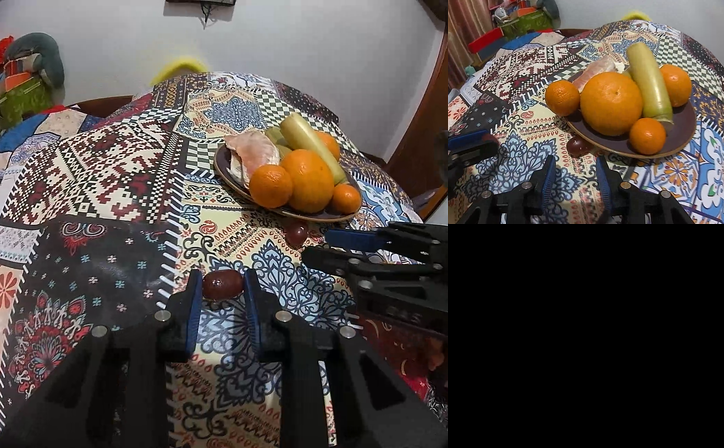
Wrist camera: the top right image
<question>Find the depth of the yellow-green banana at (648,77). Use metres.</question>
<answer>0.134 metres.</answer>
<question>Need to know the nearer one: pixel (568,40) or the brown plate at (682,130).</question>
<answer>The brown plate at (682,130).</answer>
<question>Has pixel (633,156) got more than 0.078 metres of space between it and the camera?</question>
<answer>Yes.</answer>
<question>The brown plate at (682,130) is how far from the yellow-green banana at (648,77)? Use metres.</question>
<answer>0.073 metres.</answer>
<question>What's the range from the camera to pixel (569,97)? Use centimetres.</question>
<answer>12.6 centimetres.</answer>
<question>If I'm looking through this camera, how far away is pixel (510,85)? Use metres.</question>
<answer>0.206 metres.</answer>
